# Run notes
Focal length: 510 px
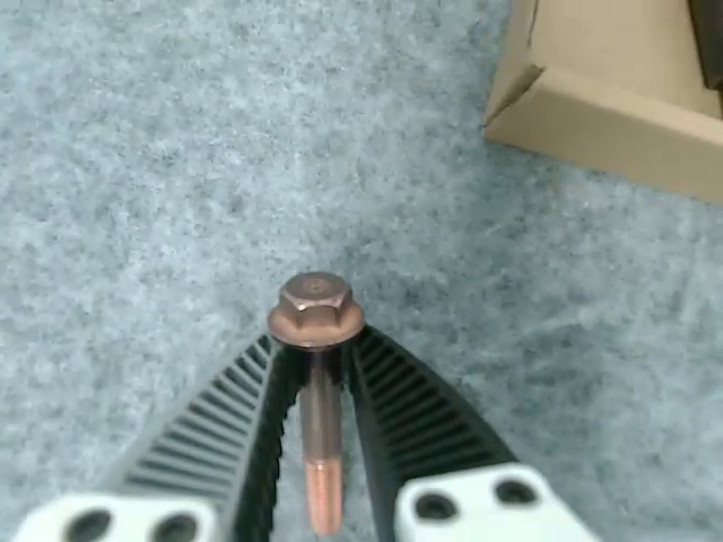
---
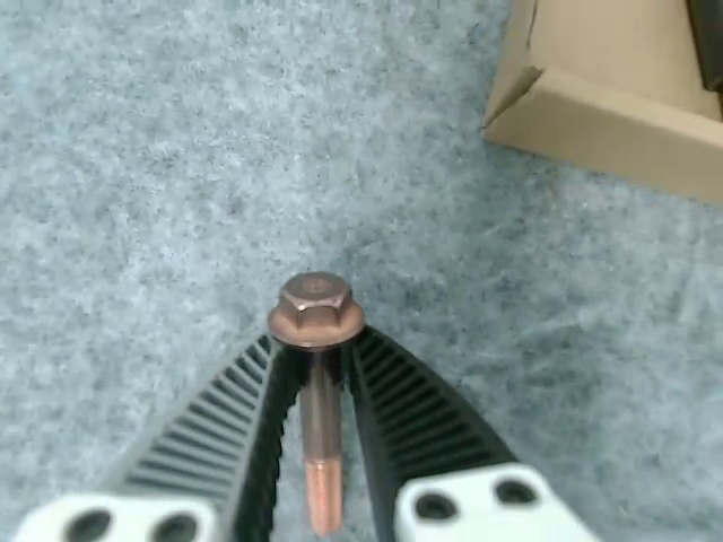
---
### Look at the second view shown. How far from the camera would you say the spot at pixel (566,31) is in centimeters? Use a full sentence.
The depth of the spot at pixel (566,31) is 17.8 cm.

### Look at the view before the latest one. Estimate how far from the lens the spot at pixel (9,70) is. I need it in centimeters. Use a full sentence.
The distance from the camera to the spot at pixel (9,70) is 15.7 cm.

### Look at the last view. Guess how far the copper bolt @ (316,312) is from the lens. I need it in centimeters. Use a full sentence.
The copper bolt @ (316,312) has a depth from the camera of 11.4 cm.

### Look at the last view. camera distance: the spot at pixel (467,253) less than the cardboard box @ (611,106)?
No.

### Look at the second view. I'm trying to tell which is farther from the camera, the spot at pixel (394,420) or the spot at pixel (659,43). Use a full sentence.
Comparing the spot at pixel (659,43) and the spot at pixel (394,420), the more distant object is the spot at pixel (659,43).

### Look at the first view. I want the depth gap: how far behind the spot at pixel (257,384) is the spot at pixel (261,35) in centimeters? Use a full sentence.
The distance from the camera to the spot at pixel (261,35) exceeds that to the spot at pixel (257,384) by 6.1 cm.

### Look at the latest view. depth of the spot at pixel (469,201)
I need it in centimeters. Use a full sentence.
The spot at pixel (469,201) has a depth from the camera of 16.1 cm.

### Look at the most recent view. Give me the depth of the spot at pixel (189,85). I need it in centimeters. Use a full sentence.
As far as I can tell, the spot at pixel (189,85) is 15.9 cm from the camera.

